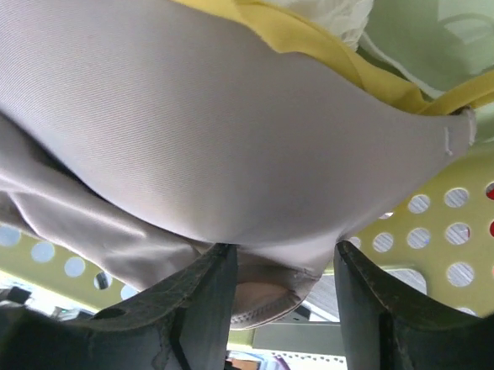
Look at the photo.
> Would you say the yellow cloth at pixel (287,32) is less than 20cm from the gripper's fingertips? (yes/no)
yes
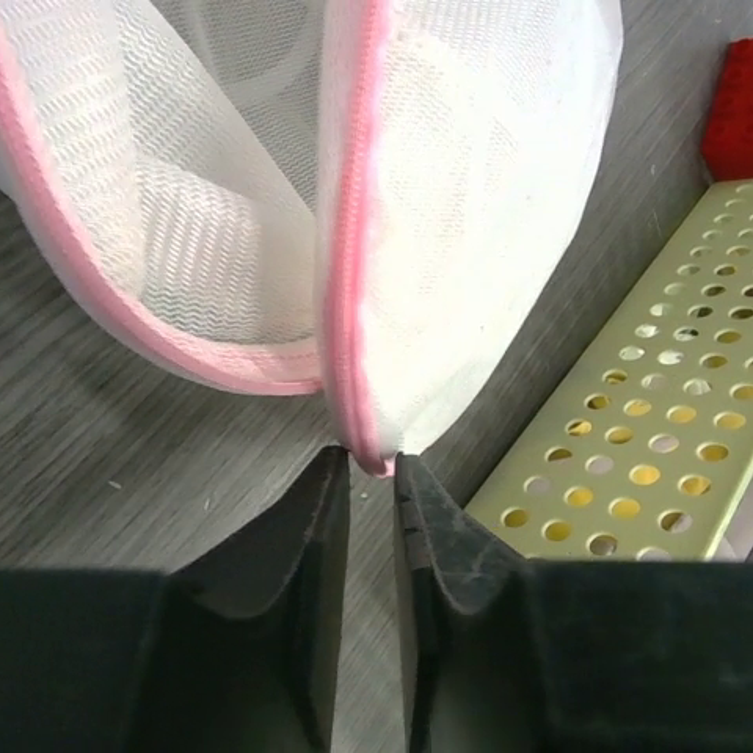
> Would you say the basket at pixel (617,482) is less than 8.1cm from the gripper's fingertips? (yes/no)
no
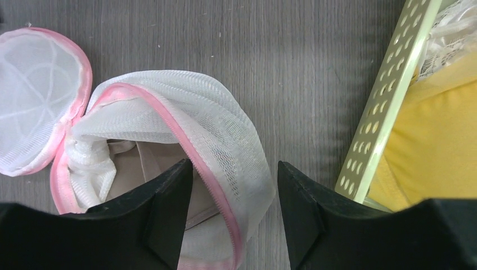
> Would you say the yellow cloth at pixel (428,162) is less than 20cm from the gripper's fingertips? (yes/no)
yes
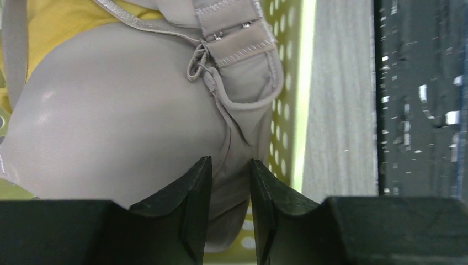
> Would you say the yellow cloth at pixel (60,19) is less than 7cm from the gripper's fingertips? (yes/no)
no
